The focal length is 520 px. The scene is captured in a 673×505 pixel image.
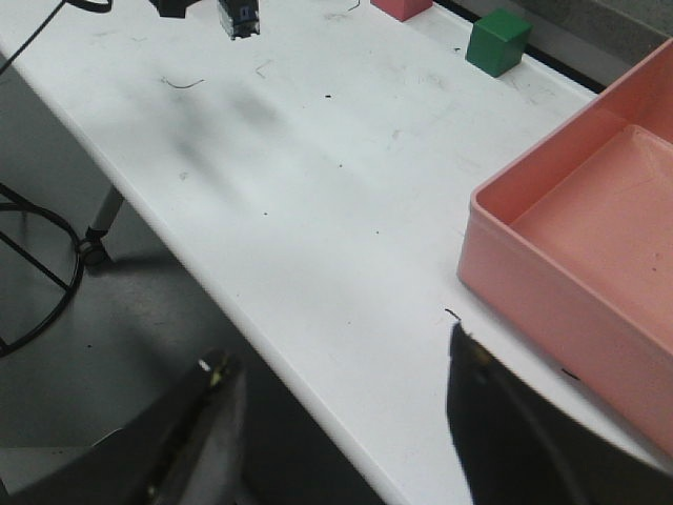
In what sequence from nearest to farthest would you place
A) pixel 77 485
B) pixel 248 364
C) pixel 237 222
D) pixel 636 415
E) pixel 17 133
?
1. pixel 77 485
2. pixel 636 415
3. pixel 237 222
4. pixel 248 364
5. pixel 17 133

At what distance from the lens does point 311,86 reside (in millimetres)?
597

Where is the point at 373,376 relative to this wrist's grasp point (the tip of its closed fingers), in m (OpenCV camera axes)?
(0.028, 0.073, 0.282)

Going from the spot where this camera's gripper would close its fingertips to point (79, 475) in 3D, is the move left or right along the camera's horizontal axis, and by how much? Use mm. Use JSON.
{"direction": "left", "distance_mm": 36}

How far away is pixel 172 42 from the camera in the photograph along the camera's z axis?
635 millimetres

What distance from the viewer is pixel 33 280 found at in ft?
4.206

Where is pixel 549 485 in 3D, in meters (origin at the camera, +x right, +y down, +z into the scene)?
(0.026, 0.030, 0.064)

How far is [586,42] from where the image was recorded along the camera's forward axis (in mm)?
577

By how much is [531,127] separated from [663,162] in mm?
132

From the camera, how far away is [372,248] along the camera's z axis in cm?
46.8

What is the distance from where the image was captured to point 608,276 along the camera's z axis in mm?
453

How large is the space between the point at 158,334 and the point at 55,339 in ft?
0.755

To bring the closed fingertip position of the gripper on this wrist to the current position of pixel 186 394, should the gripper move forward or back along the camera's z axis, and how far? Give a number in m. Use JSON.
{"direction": "back", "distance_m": 0.027}

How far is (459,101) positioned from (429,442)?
378mm

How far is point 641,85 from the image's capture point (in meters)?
0.496

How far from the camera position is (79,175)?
4.811 feet

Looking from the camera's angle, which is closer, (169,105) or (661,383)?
(661,383)

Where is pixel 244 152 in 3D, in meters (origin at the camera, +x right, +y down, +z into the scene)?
(-0.091, -0.091, 0.533)

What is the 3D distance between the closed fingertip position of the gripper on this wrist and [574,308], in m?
0.283

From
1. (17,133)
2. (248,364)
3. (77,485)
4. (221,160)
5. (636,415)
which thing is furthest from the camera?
(17,133)

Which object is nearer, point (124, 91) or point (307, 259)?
point (307, 259)

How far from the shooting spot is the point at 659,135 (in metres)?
0.547

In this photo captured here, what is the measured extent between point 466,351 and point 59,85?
612 mm

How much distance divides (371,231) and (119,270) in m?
1.005

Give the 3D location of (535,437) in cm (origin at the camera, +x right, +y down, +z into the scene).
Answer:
(2.9, 2.8, 7.4)

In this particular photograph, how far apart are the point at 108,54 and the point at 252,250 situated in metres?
0.337

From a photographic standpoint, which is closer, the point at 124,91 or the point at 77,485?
the point at 77,485
